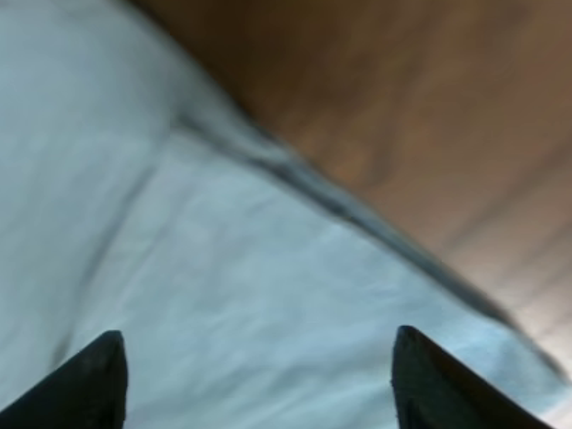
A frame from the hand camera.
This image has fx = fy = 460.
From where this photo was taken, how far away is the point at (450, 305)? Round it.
Maybe 19 centimetres.
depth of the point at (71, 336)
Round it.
The depth is 22 centimetres.
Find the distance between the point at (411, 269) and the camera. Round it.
I'd say 19 centimetres.
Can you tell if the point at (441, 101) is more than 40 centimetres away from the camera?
no
